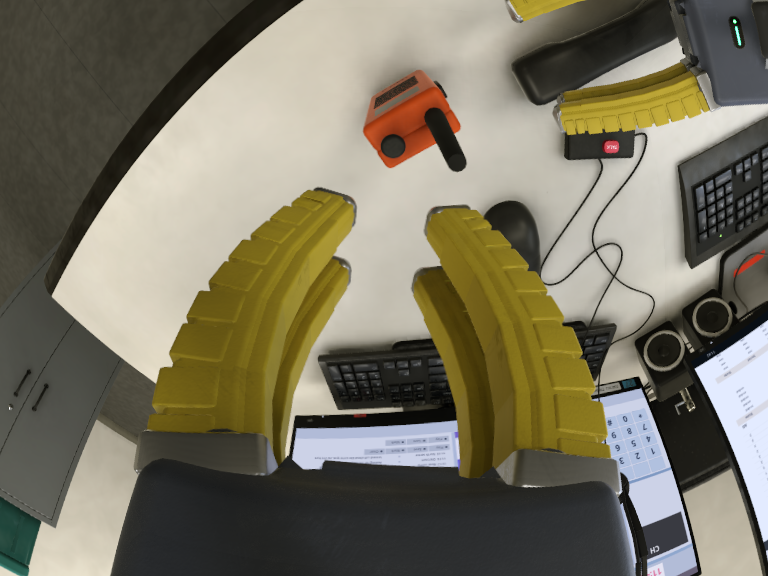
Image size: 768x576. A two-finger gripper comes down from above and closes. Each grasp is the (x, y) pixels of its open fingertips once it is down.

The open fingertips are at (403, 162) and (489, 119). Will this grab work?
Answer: Yes

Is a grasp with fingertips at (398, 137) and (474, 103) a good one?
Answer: Yes

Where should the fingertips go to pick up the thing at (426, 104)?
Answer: [[402, 170], [495, 118]]

